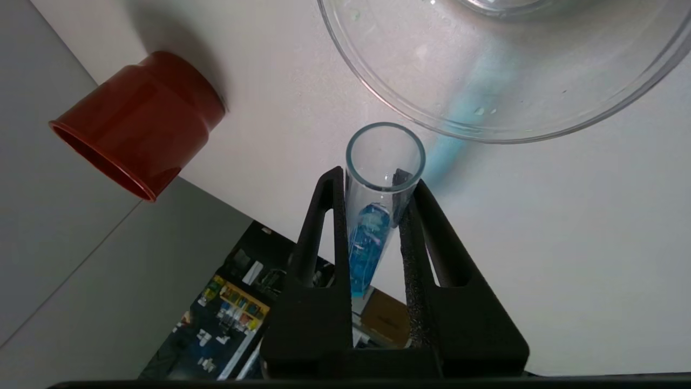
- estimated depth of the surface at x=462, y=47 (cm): 12.9
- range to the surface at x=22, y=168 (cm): 37.6
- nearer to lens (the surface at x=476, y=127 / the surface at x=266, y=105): surface at x=476, y=127
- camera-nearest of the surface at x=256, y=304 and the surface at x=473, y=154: surface at x=473, y=154
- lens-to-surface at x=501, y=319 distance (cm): 7.1
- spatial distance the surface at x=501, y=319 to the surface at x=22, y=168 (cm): 49.0
